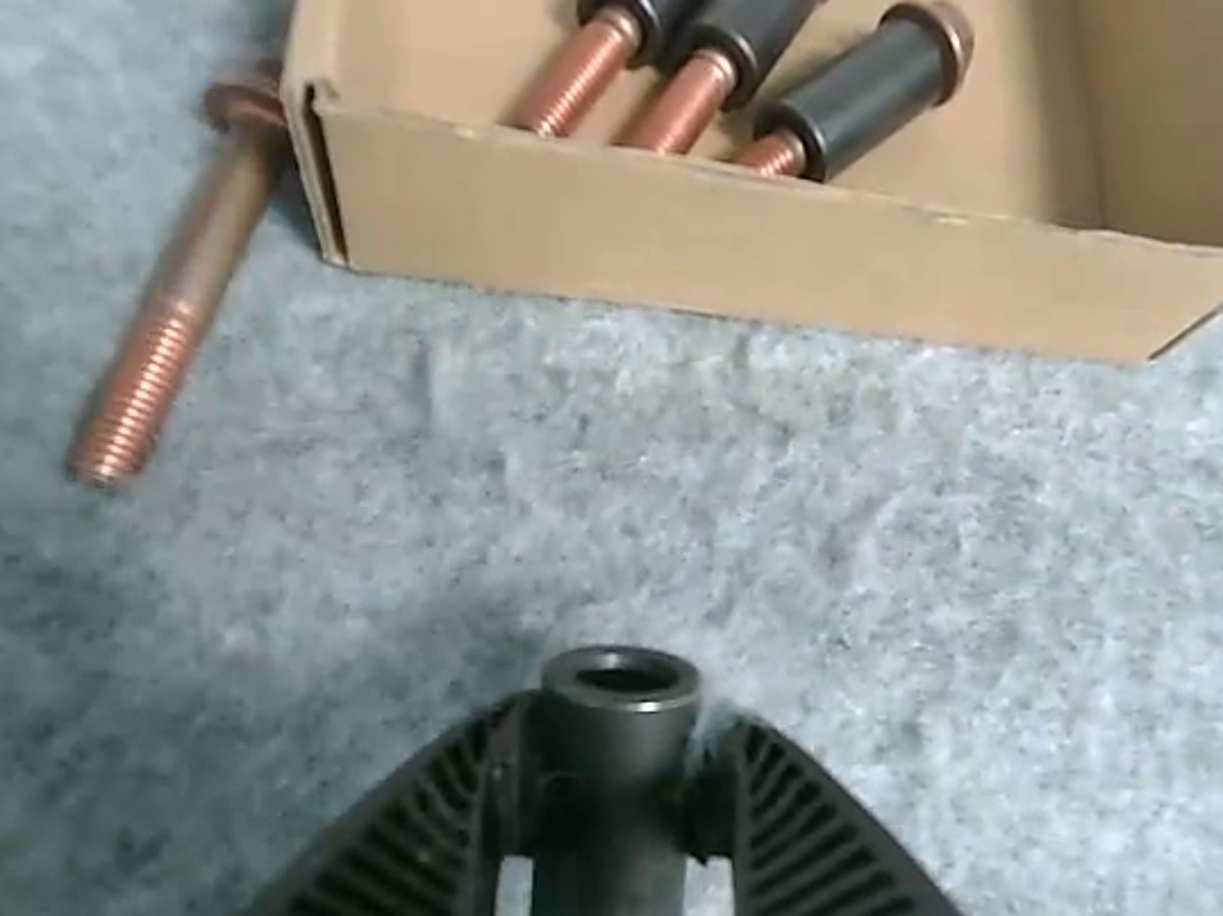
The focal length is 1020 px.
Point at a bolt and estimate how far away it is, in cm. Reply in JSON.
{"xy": [167, 330], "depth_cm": 15.6}
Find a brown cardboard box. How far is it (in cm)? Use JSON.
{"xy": [1112, 182], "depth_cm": 20.7}
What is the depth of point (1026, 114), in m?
0.214
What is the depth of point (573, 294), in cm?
17.6
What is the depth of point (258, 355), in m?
0.163
